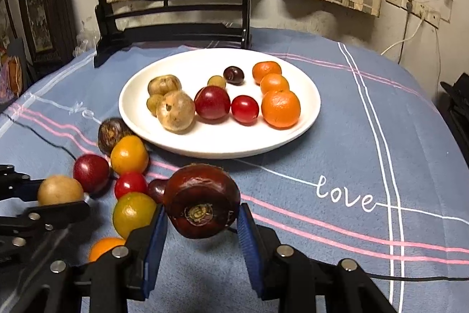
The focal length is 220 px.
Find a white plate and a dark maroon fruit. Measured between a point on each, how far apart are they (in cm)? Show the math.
White plate: pixel (227, 139), depth ≈ 23.2 cm
Dark maroon fruit: pixel (233, 75), depth ≈ 29.8 cm
Offset across the image ≈ 9.9 cm
Depth offset = 29.8 - 23.2 = 6.6 cm
Total distance = √(offset across the image² + depth offset²) = √(9.9² + 6.6²) = 11.9 cm
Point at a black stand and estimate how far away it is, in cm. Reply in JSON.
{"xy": [114, 39], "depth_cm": 47.0}
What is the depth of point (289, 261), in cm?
6.9
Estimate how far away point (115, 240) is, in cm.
13.9
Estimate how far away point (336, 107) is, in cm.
25.7
